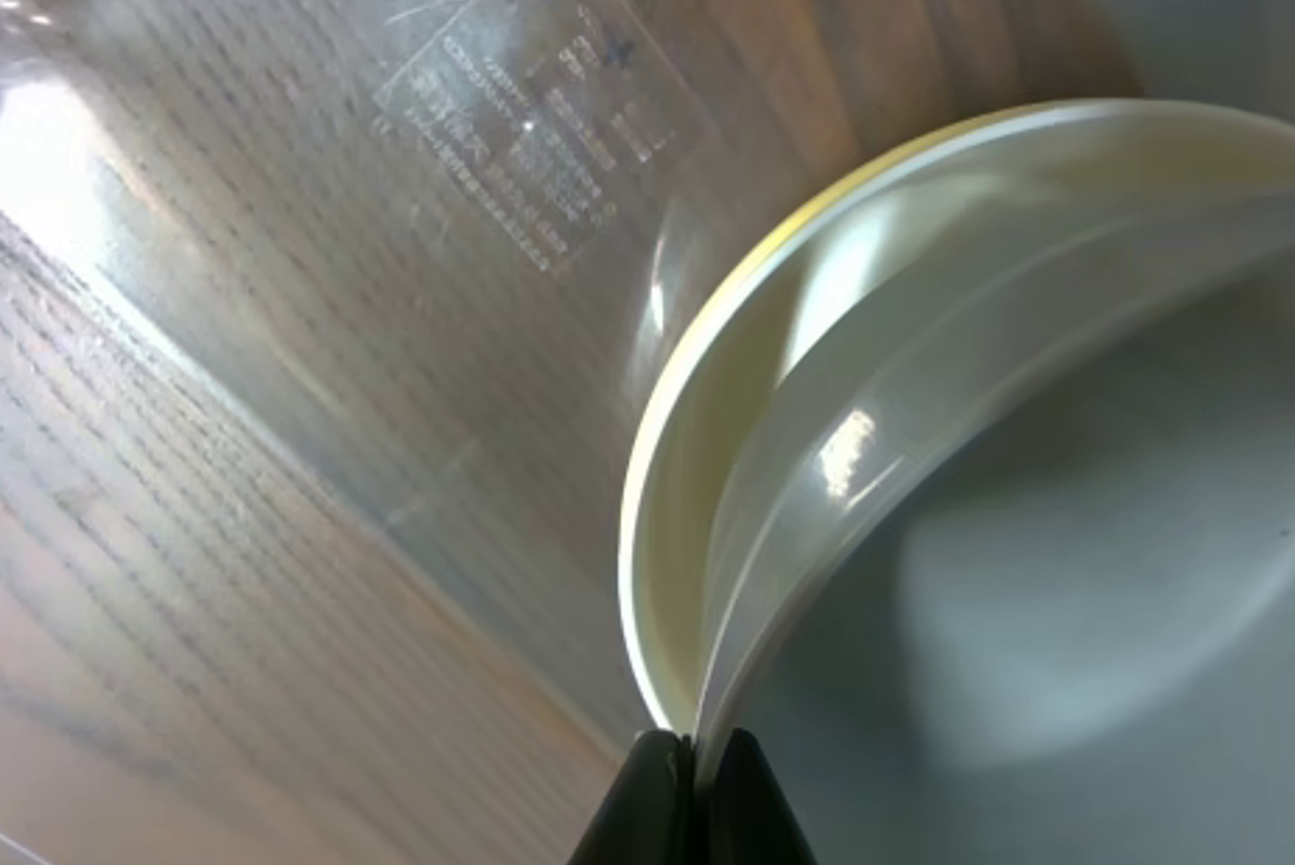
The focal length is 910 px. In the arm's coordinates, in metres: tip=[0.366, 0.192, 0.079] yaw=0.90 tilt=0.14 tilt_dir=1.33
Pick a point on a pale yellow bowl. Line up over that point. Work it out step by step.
Pale yellow bowl: at (725, 418)
Where the gripper would land: (633, 498)
Gap right in the picture ~ 0.017 m
Gap up in the picture ~ 0.015 m
Picture right, in the arm's axes = (cos(yaw), sin(yaw)) = (cos(0.90), sin(0.90)) = (0.622, 0.783)
Picture up, in the arm's axes = (-sin(yaw), cos(yaw)) = (-0.783, 0.622)
Move = gap right * picture right + gap up * picture up = 0.017 * (0.622, 0.783) + 0.015 * (-0.783, 0.622) = (-0.001, 0.023) m
New position = tip + move = (0.366, 0.192) + (-0.001, 0.023) = (0.365, 0.215) m
Distance to move = sqrt((-0.001)**2 + 0.023**2) = 0.023 m
Lined up before the move (within 0.02 m)? 0.023 >= 0.02, so no
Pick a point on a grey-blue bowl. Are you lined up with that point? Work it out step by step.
Grey-blue bowl: at (1145, 533)
Where the gripper would land: (633, 498)
Gap right in the picture ~ 0.083 m
Gap up in the picture ~ 0.003 m
Picture right, in the arm's axes = (cos(yaw), sin(yaw)) = (cos(0.90), sin(0.90)) = (0.622, 0.783)
Picture up, in the arm's axes = (-sin(yaw), cos(yaw)) = (-0.783, 0.622)
Move = gap right * picture right + gap up * picture up = 0.083 * (0.622, 0.783) + 0.003 * (-0.783, 0.622) = (0.049, 0.067) m
New position = tip + move = (0.366, 0.192) + (0.049, 0.067) = (0.415, 0.259) m
Distance to move = sqrt(0.049**2 + 0.067**2) = 0.083 m
Lined up (within 0.02 m)? 0.083 >= 0.02, so no
